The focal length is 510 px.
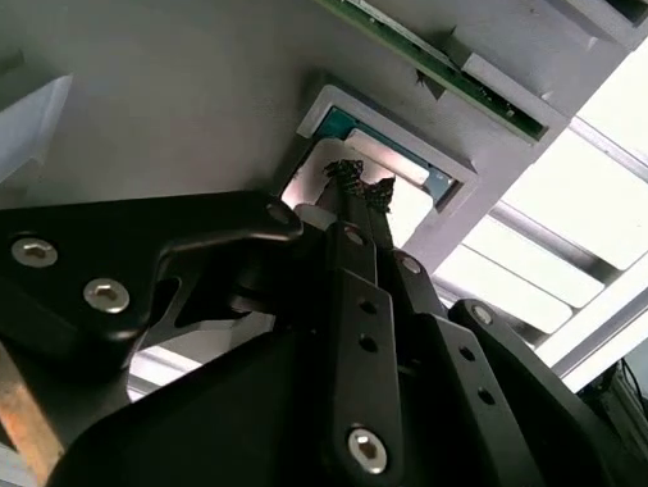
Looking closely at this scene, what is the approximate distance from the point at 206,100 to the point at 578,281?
15.9cm

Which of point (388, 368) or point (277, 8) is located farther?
point (277, 8)

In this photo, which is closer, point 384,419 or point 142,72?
point 384,419

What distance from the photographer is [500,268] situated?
0.20 m

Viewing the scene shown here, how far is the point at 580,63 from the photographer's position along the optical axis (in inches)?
6.01

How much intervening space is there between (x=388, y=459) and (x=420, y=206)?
108 mm

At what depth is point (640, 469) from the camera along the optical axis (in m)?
0.09

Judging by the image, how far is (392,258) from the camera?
0.13 metres

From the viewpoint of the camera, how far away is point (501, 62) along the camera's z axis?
152 mm

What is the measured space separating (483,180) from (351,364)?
116 millimetres

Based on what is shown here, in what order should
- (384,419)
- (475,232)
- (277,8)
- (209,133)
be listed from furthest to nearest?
1. (475,232)
2. (209,133)
3. (277,8)
4. (384,419)

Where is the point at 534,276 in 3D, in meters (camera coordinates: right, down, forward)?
(0.084, 0.013, 0.205)

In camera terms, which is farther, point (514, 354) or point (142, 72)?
point (142, 72)

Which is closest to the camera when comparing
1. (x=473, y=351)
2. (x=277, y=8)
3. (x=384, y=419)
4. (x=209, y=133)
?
(x=384, y=419)

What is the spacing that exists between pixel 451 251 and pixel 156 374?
145 mm

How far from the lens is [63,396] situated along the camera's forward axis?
0.07m

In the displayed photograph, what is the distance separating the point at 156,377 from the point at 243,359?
17.7 cm

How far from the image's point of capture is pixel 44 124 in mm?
158

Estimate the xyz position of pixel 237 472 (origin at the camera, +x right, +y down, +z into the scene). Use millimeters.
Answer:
(-10, 27, 61)

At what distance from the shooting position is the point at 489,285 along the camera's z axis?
0.683ft

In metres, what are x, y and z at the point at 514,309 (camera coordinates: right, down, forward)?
(0.080, 0.028, 0.215)

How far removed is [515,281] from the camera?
20.7cm

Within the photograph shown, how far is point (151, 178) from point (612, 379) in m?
1.07
